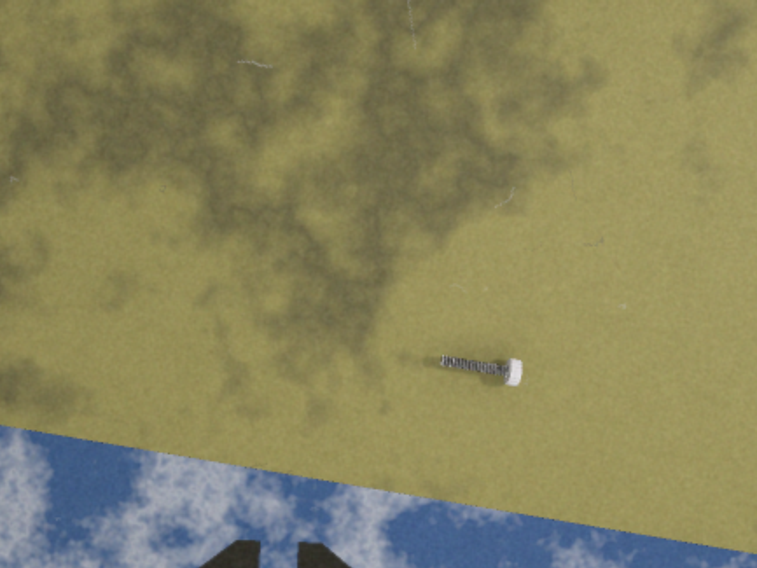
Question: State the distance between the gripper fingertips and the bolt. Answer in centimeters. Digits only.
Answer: 9.9

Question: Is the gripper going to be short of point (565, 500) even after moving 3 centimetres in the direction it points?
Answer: yes

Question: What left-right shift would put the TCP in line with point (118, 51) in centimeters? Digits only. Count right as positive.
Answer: -4.5

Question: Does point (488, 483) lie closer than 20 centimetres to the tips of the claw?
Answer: yes

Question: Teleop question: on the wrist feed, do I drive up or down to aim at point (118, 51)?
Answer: up

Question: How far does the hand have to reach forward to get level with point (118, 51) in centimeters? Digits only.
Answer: 8.3

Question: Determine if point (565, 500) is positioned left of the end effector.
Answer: no

